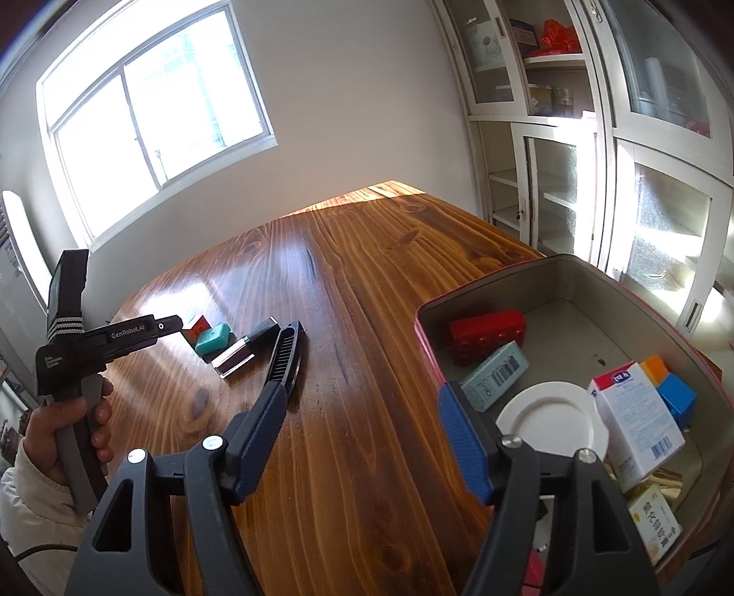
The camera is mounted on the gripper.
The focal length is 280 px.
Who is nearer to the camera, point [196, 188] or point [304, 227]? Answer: Point [304, 227]
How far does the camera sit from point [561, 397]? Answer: 12.1 centimeters
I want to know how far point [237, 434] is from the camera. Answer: 7.8 centimeters
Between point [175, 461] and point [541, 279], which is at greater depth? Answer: Point [541, 279]
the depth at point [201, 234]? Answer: 120.6 centimeters
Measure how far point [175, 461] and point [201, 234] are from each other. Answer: 143.4 centimeters
